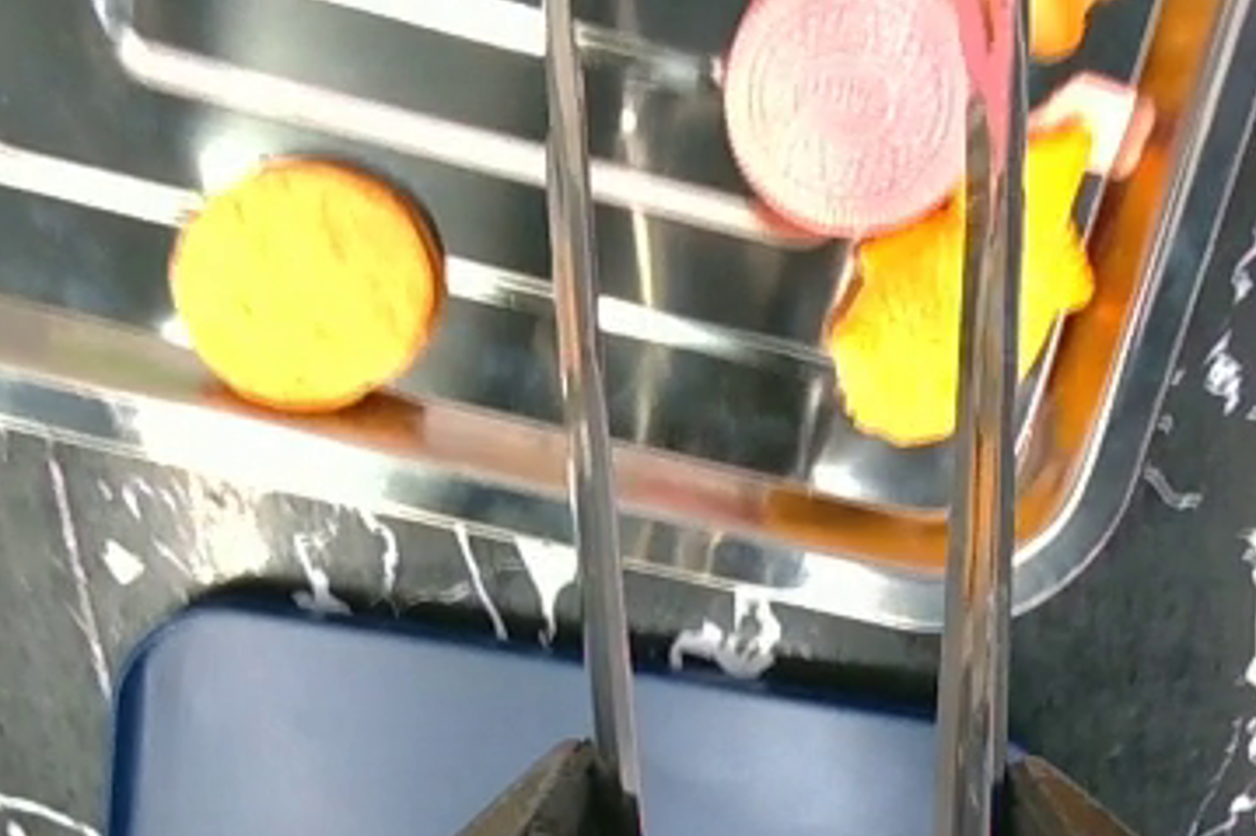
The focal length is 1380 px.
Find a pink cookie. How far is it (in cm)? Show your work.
Pixel: (844, 89)
Endpoints: (725, 94), (970, 94)
Span in the image = 970 − 725 = 245 px
True span ≈ 4.1 cm
Depth = focal length × true span / span in the image = 1380 × 4.1 / 245 = 23.1 cm
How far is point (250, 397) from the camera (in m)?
0.242
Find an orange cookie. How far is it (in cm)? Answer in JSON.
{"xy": [309, 281], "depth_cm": 23.5}
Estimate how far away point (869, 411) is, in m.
0.244
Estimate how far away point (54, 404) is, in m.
0.238
